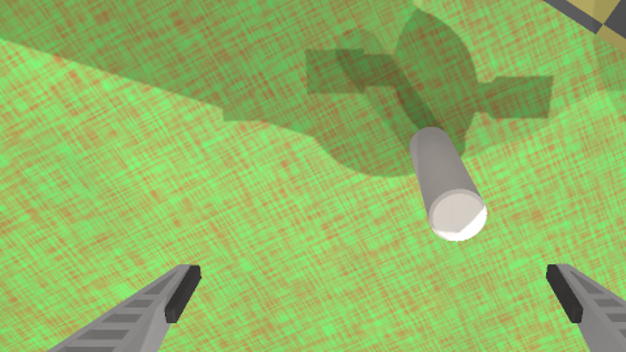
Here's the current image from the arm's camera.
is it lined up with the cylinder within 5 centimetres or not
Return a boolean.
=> True
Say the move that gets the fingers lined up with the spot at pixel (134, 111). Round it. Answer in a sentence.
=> The lateral and vertical move bringing the gripper in line with the spot at pixel (134, 111) is 13 centimetres left and 0 centimetres up.
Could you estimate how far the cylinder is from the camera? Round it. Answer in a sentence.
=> In camera coordinates, the cylinder has a depth of 20 centimetres.
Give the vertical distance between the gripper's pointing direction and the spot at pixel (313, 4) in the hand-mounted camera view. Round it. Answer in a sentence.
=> According to the wrist camera, the spot at pixel (313, 4) sits relative to the claw's center line at 6 centimetres up.
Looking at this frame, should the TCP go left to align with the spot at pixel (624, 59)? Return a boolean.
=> False
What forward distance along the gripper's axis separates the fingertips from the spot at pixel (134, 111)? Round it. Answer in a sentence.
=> Ignoring sideways offset, the spot at pixel (134, 111) is ahead of the fingertips along the gripper's pointing direction by 15 centimetres.
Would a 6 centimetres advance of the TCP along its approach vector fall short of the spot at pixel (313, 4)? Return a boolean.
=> True
